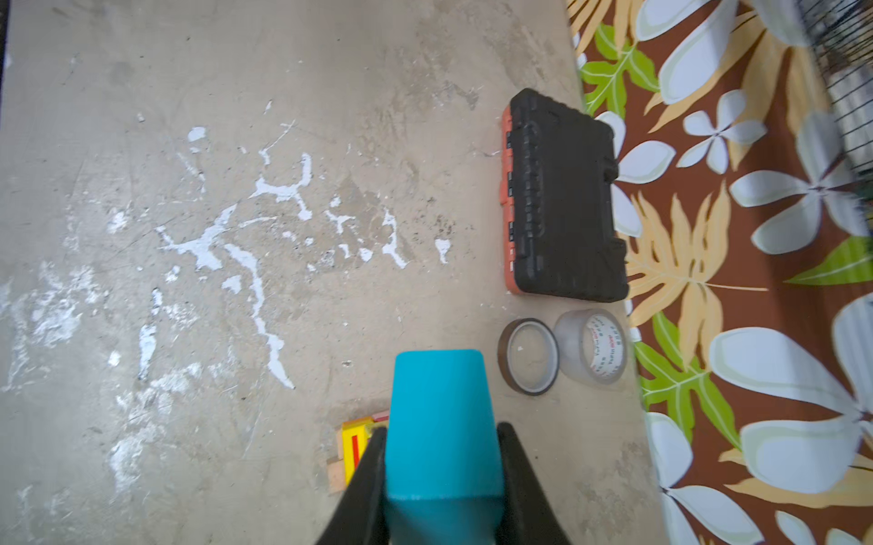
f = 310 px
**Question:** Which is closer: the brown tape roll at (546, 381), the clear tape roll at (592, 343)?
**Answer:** brown tape roll

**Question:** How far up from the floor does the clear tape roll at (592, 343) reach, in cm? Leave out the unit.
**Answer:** 4.6

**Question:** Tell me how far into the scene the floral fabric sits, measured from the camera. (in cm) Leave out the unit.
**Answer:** 40.2

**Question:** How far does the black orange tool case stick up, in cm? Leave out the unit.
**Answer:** 6.0

